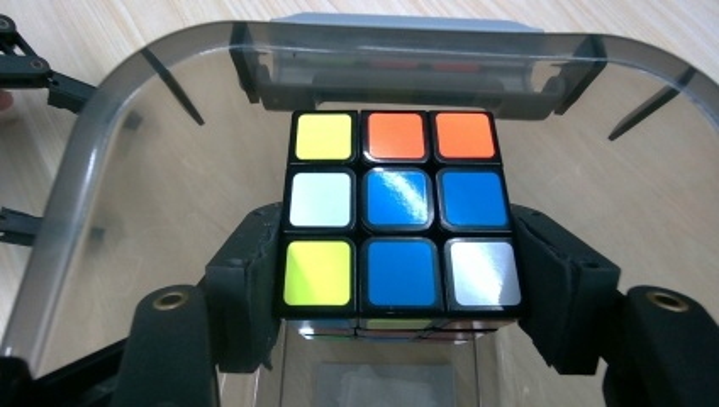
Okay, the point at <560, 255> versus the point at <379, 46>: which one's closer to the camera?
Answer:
point at <560, 255>
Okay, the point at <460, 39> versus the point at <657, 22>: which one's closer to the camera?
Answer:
point at <460, 39>
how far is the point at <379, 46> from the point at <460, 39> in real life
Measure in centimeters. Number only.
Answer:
2.2
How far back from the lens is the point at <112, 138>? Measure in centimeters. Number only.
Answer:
8.8
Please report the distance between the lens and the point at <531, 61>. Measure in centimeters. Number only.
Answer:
9.7
